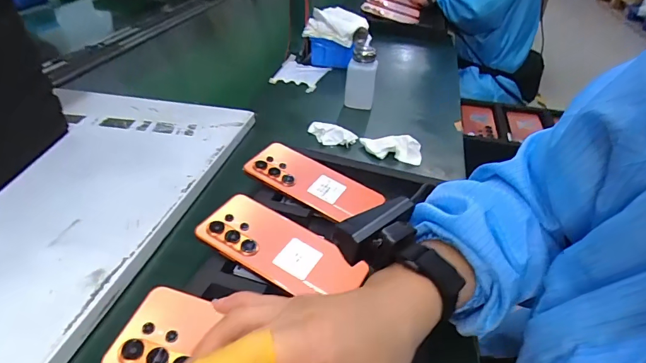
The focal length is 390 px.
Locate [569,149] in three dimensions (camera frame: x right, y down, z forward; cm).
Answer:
(17.4, -2.2, 27.5)

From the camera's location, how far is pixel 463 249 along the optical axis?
0.290 m

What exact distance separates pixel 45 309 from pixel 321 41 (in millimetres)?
709

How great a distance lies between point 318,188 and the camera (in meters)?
0.485

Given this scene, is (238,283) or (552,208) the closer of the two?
(552,208)

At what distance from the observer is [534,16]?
1303 mm

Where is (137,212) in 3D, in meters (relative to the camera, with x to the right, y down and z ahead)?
(-0.216, 0.036, 0.460)

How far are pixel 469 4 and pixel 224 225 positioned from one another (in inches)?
42.38

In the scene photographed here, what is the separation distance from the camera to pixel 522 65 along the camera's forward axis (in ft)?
4.196

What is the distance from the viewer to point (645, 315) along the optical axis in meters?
0.201

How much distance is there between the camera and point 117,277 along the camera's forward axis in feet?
1.243

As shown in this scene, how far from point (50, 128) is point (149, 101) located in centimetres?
17.0

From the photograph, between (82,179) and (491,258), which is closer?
(491,258)

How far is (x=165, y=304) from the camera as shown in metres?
0.329

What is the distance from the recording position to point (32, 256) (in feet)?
1.305

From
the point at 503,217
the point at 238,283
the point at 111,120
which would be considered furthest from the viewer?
the point at 111,120

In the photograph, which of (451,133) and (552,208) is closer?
(552,208)

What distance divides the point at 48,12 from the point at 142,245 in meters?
1.270

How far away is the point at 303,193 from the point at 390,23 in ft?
2.670

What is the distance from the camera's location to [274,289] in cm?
36.6

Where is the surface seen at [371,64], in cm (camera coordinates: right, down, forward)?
(8.7, -21.0, 70.7)

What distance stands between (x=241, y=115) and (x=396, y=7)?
32.95 inches

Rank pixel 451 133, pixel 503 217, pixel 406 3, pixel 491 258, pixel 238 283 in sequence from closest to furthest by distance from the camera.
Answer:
pixel 491 258
pixel 503 217
pixel 238 283
pixel 451 133
pixel 406 3
